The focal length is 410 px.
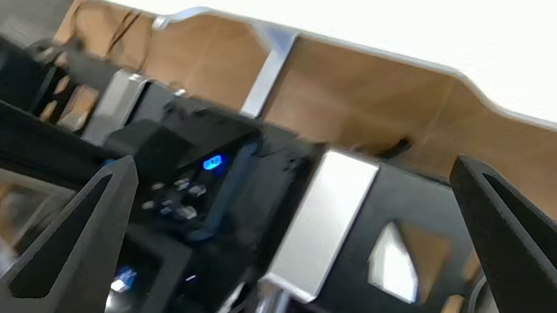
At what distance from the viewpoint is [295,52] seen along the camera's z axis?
1359 millimetres

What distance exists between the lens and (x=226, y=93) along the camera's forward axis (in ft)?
5.043

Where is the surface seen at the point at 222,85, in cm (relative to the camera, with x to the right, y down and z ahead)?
(-21.0, -26.4, 155.5)

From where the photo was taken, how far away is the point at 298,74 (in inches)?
52.22

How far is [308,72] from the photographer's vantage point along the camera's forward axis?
1.314 metres

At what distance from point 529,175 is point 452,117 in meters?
0.229

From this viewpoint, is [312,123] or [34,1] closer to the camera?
[312,123]

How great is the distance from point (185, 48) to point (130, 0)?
1126 millimetres

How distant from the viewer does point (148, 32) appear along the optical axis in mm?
1835

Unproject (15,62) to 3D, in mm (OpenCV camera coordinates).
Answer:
(-352, -125, 539)

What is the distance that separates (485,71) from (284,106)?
0.926m

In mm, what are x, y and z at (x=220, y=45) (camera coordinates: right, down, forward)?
(-230, -429, 1633)

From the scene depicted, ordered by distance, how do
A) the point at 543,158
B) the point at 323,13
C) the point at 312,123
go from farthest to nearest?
the point at 312,123 → the point at 543,158 → the point at 323,13

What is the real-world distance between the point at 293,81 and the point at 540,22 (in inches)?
37.51

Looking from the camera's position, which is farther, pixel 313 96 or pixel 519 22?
pixel 313 96

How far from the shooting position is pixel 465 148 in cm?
106.2

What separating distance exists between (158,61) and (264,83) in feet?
2.044

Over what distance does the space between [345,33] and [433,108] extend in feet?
2.442

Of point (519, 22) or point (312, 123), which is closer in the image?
point (519, 22)

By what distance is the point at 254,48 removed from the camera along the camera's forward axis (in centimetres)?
155.5

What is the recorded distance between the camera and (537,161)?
39.15 inches

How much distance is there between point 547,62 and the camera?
0.381 metres

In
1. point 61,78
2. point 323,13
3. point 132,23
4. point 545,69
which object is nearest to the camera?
point 545,69
